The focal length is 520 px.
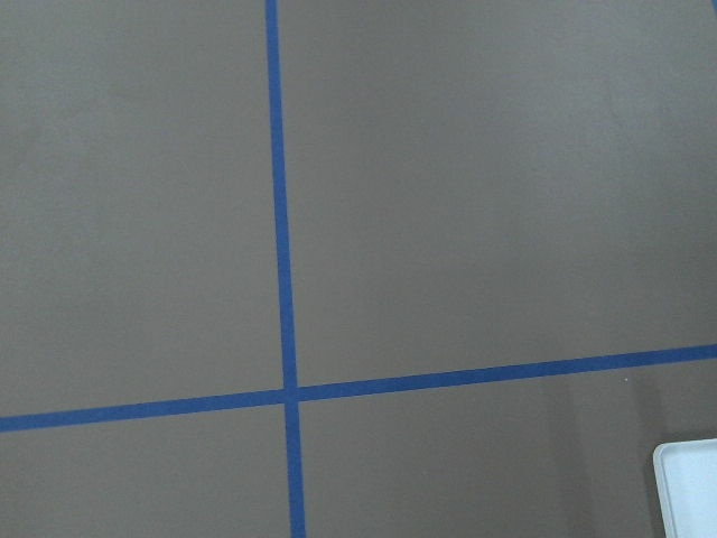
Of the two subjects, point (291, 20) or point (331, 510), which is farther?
point (291, 20)

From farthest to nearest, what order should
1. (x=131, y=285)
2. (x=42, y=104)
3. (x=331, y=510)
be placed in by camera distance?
(x=42, y=104) → (x=131, y=285) → (x=331, y=510)

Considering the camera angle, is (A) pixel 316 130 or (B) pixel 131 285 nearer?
(B) pixel 131 285

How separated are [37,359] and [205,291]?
12.4 cm

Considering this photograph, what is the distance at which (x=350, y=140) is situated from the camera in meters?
0.408

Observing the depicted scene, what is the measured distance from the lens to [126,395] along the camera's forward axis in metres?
0.361

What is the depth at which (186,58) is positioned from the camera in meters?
0.420

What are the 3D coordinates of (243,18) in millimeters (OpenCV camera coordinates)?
(-95, -209, 430)

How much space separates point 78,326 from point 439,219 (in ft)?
0.897

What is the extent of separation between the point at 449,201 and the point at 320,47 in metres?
0.166

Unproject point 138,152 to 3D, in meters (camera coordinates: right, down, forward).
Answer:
(-0.170, -0.092, 0.401)

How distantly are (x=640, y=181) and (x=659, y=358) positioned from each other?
0.137 metres

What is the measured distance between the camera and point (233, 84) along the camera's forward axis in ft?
1.364

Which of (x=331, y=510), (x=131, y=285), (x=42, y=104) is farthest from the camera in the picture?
(x=42, y=104)

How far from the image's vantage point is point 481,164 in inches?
16.01

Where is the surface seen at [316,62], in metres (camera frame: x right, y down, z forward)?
(-0.035, -0.170, 0.423)

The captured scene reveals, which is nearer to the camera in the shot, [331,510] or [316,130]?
[331,510]

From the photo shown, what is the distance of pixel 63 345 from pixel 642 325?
417mm

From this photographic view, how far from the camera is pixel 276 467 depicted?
1.160ft

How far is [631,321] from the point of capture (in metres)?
0.382

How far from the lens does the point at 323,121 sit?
41.1cm

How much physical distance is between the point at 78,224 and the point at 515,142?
339 mm

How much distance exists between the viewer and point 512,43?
432mm
